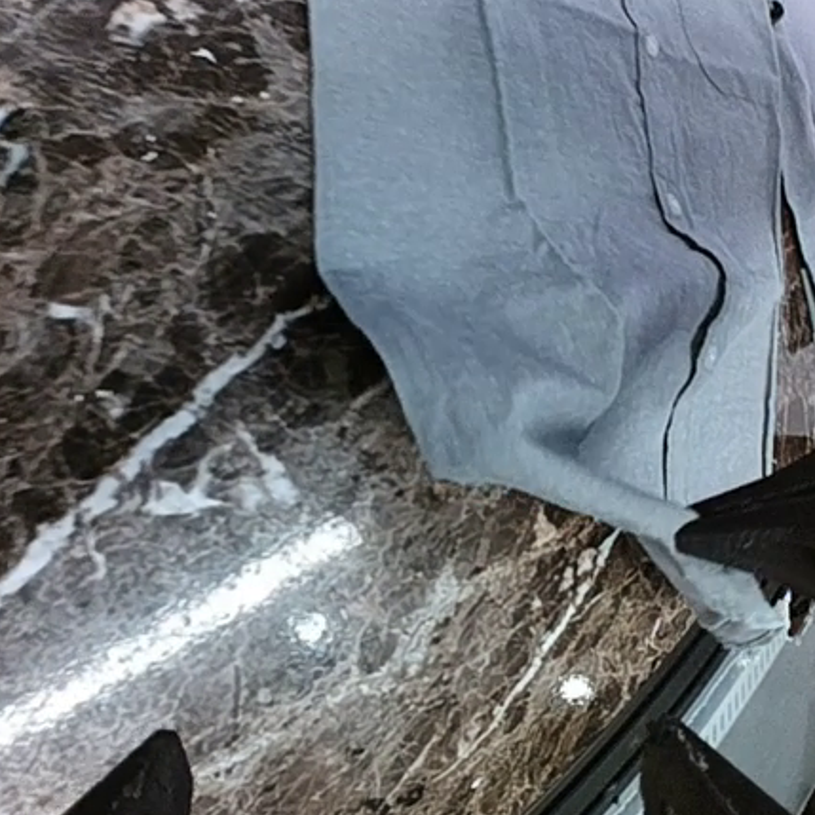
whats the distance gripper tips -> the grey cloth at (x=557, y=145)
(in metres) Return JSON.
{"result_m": 0.229}
